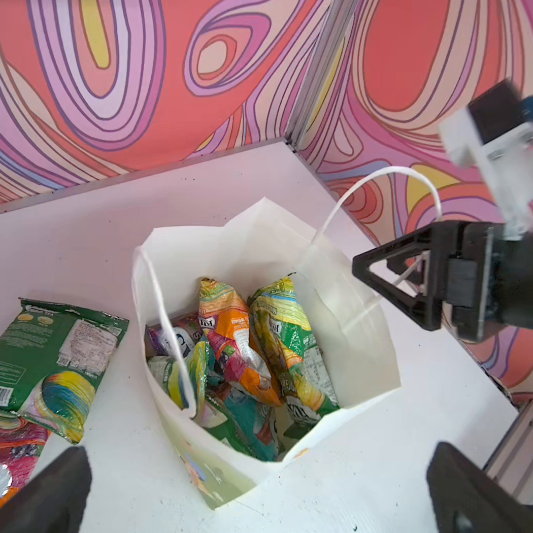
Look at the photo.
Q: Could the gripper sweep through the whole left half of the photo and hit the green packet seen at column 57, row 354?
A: yes
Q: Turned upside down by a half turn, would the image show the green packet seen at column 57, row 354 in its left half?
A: no
